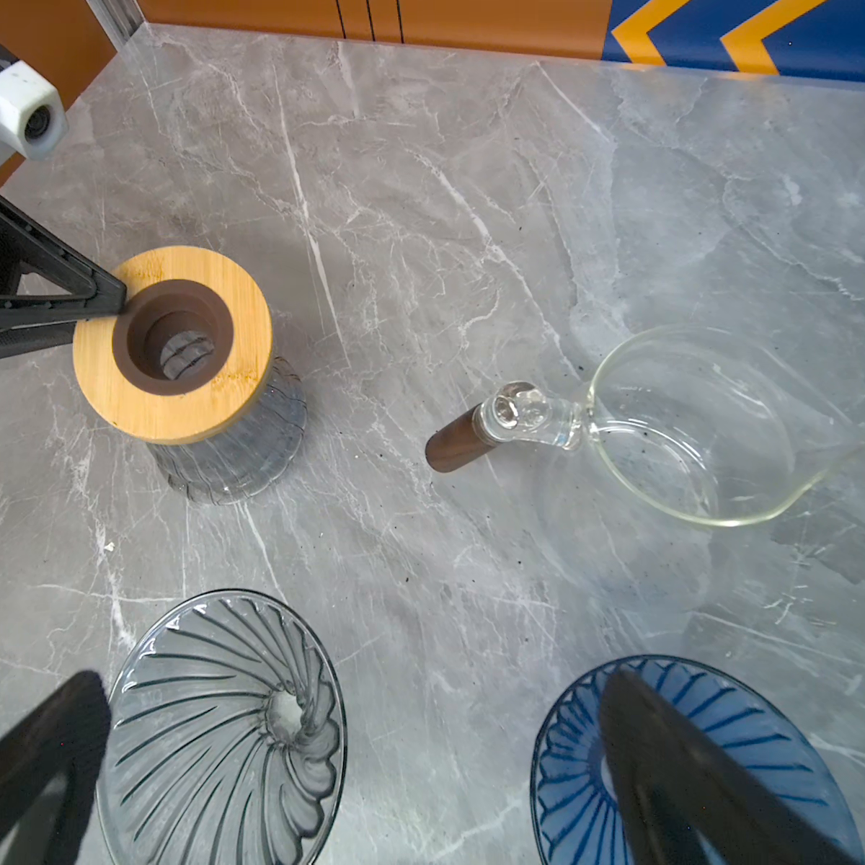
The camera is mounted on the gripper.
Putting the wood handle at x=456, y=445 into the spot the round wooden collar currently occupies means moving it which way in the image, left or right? Left
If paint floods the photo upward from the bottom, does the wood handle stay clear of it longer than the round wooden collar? No
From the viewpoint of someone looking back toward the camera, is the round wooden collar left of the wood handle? No
